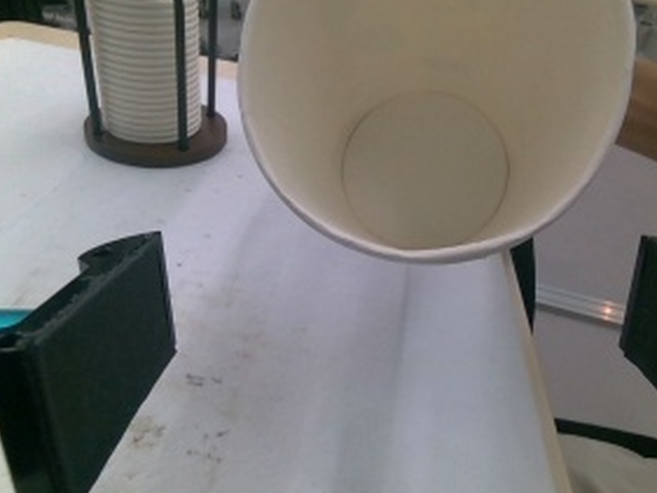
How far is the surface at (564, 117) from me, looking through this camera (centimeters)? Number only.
11.0
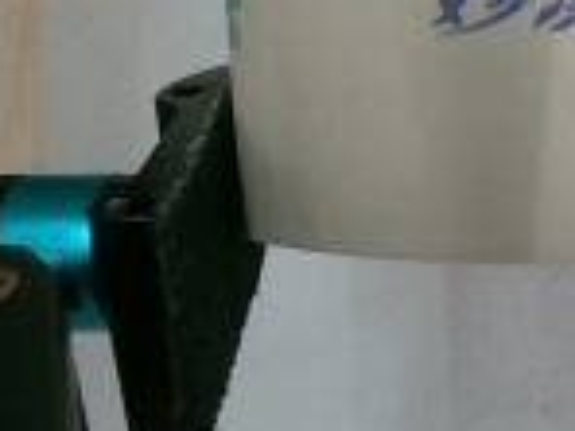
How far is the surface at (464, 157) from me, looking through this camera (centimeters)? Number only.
6.1
